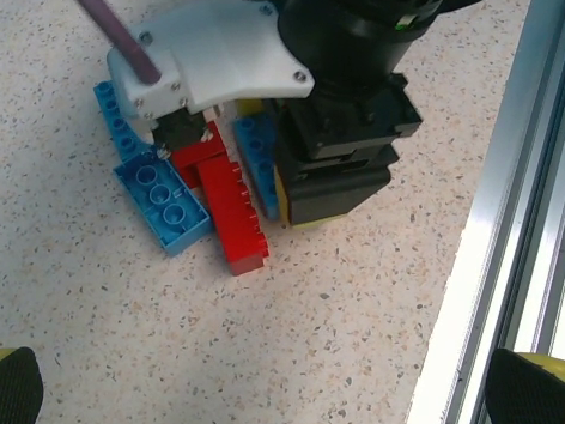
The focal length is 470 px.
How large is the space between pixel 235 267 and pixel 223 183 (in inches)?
1.90

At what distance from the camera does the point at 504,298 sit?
10.83 inches

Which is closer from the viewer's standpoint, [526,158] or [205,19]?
[205,19]

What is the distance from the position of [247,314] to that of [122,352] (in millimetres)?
75

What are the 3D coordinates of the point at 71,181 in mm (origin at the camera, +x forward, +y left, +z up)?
(303, 142, 20)

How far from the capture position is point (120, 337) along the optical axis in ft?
0.87

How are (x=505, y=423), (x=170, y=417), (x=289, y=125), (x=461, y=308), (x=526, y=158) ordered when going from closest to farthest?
(x=505, y=423)
(x=289, y=125)
(x=170, y=417)
(x=461, y=308)
(x=526, y=158)

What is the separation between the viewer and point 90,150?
312 millimetres

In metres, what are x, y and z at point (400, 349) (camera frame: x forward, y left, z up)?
(0.262, -0.065, -0.076)

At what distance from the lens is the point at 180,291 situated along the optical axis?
27.5cm

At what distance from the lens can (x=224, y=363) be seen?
26.0 cm

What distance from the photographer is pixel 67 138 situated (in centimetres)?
31.6

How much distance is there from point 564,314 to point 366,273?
110 millimetres

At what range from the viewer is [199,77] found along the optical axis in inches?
6.88

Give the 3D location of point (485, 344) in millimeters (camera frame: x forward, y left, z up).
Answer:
(264, -112, -73)

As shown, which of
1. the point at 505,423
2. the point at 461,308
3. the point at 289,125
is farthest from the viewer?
the point at 461,308

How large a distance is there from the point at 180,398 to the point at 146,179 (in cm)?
12.9

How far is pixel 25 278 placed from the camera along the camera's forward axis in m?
0.28

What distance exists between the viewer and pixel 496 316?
0.888 ft

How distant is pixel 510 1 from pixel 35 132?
1.183 feet

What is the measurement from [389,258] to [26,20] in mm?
331

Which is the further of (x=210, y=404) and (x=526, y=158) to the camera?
(x=526, y=158)

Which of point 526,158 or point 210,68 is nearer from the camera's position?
point 210,68
